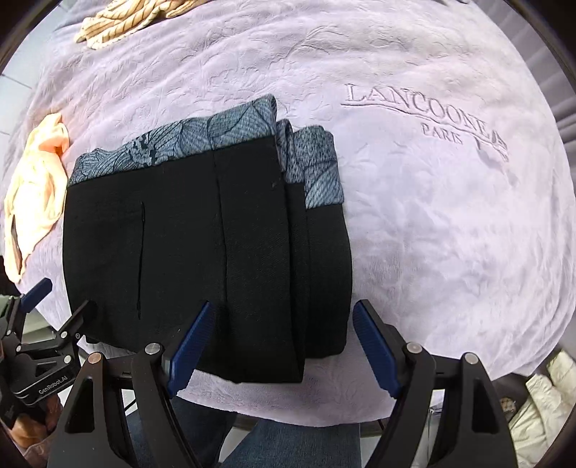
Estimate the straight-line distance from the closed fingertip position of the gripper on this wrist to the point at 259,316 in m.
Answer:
0.02

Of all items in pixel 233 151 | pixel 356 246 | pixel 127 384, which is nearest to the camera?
pixel 127 384

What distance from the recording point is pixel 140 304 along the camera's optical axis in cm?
15.3

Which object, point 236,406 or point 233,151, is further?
point 236,406

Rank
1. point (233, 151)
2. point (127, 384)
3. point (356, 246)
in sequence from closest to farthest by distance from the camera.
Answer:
point (127, 384) < point (233, 151) < point (356, 246)

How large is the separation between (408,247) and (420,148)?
0.362ft

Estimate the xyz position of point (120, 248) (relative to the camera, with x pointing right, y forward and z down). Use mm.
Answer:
(-145, 157, 4)

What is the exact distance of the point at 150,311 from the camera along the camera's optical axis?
0.496 ft

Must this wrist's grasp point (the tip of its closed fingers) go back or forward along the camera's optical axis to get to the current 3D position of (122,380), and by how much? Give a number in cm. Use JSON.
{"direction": "back", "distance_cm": 7.6}

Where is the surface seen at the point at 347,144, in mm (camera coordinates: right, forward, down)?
(61, 193, -96)

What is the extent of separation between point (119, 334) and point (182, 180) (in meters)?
0.16

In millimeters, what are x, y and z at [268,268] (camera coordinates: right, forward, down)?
(-11, 140, 15)

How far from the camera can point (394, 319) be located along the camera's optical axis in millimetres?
170

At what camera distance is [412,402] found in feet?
0.15

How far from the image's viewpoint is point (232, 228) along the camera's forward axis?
14.3cm

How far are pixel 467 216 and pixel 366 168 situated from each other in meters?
0.12

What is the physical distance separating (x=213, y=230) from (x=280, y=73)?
0.20 metres

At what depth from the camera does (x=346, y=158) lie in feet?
0.63

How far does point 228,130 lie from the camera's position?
13.5 centimetres

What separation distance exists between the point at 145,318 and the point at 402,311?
22.0cm

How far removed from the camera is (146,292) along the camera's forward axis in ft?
0.50

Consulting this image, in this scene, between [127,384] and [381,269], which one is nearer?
[127,384]

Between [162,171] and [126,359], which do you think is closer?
[126,359]

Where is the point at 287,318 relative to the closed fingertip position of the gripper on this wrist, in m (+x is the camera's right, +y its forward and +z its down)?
(0.001, 0.008, 0.011)

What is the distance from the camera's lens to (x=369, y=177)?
0.18m

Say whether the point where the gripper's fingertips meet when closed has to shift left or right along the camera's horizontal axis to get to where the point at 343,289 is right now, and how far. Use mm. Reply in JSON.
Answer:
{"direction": "right", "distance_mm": 42}

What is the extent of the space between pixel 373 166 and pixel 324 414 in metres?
0.25
